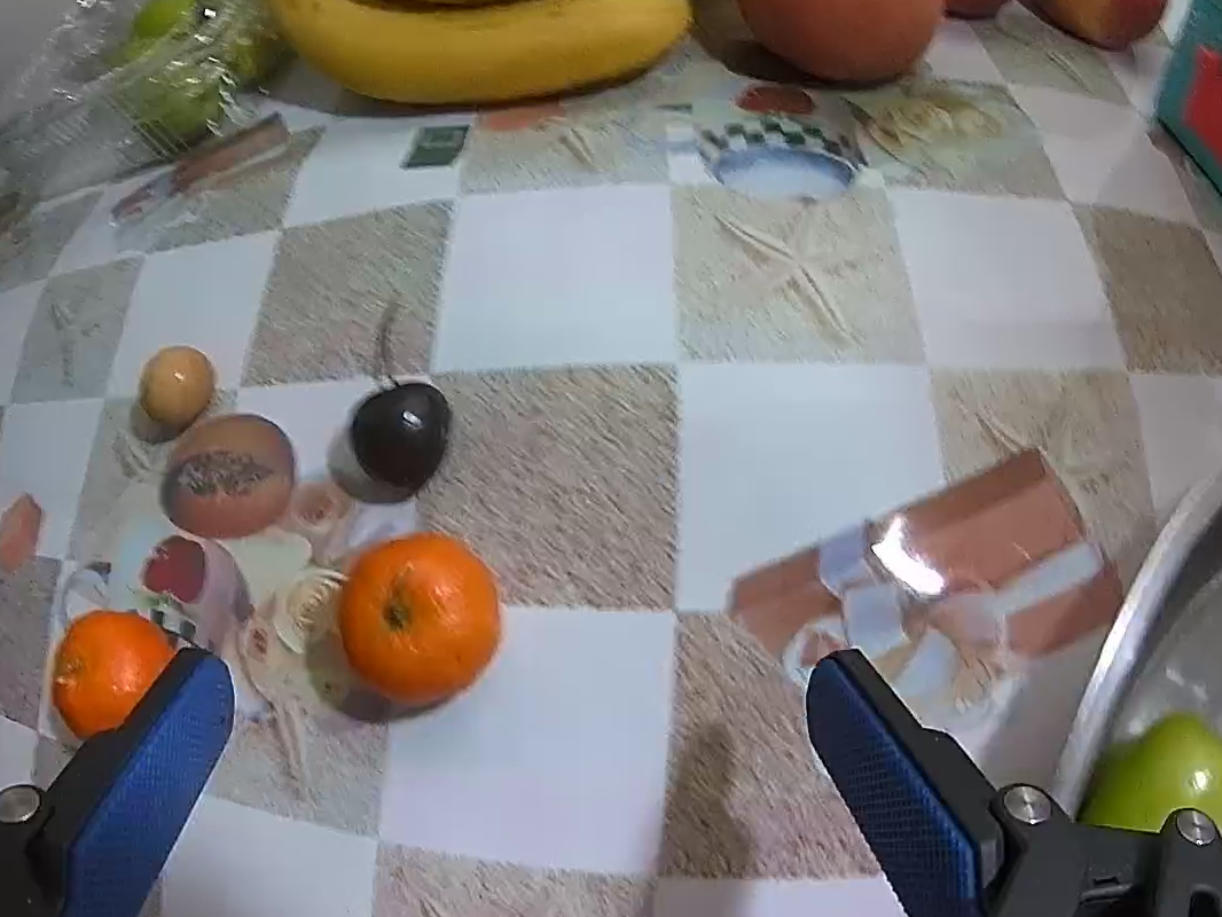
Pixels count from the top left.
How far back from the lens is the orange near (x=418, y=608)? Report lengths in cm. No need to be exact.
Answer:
14 centimeters
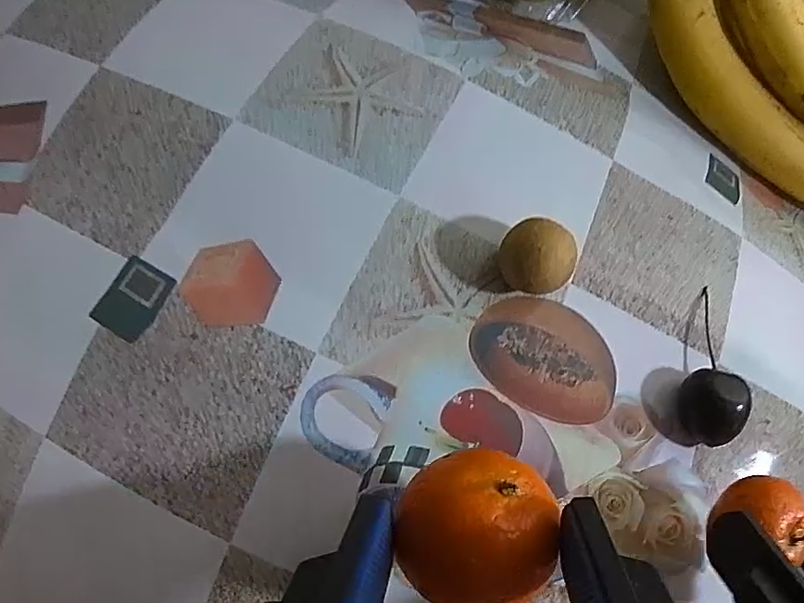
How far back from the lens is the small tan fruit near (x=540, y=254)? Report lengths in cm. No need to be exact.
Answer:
17 centimeters
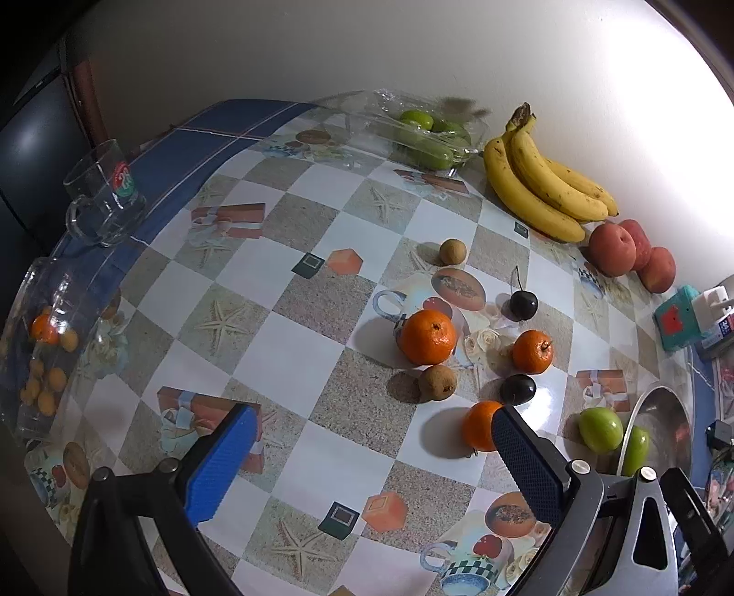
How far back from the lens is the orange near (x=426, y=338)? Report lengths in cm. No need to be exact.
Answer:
19 centimeters
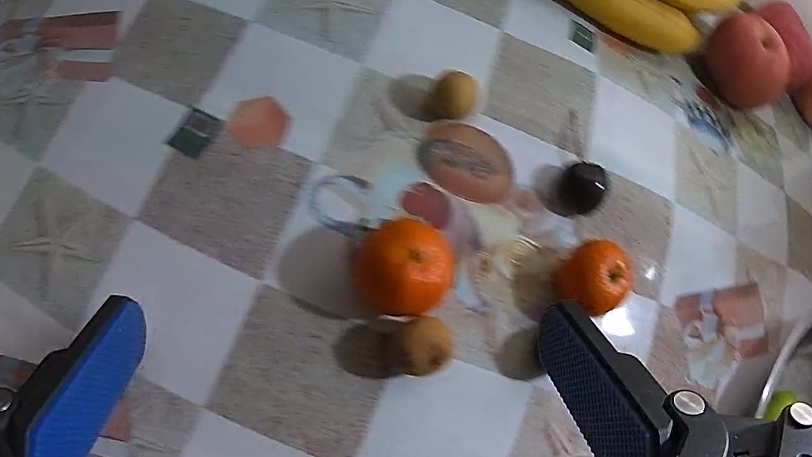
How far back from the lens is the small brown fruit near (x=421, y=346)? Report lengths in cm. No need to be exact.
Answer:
17 centimeters
